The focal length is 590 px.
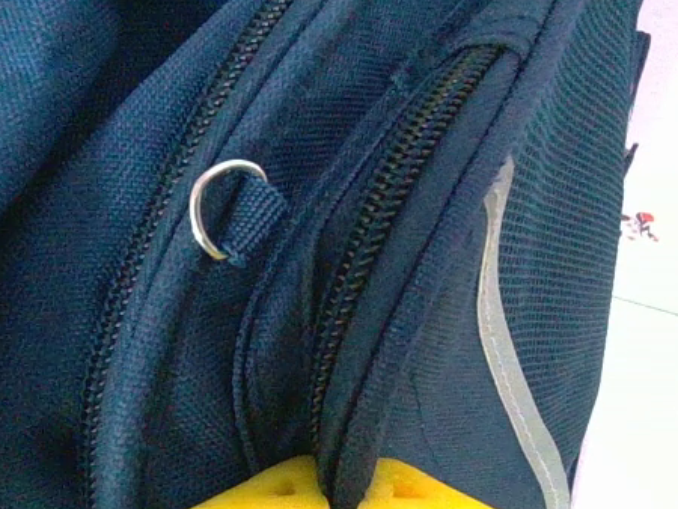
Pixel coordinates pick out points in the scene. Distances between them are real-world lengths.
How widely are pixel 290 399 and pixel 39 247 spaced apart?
0.04 m

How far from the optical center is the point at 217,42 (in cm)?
8.8

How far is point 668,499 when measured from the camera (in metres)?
0.72

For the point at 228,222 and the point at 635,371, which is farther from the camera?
the point at 635,371

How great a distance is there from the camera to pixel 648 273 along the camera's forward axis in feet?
2.52

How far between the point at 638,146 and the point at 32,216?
2.004 ft

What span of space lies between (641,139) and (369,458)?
1.938 feet

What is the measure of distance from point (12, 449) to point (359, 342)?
0.181 feet

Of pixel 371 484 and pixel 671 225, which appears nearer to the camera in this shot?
pixel 371 484

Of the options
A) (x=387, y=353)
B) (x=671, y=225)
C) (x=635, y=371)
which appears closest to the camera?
(x=387, y=353)

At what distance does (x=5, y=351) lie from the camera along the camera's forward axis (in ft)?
0.28

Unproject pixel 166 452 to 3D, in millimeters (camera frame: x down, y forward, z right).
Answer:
(29, 87, -26)

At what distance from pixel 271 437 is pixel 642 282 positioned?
2.694 ft

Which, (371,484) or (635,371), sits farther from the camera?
(635,371)

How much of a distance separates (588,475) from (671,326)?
0.24m

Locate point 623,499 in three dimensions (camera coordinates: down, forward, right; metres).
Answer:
(0.310, 0.736, 0.360)

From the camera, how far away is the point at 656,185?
2.040 feet

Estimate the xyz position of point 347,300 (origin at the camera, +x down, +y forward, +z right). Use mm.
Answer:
(6, 79, 1)

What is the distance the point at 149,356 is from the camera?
83mm

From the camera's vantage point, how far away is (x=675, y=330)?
812 mm

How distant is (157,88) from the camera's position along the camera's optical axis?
0.284 feet

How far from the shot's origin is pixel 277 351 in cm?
8.7

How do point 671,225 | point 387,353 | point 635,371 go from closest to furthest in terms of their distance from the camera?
point 387,353
point 671,225
point 635,371
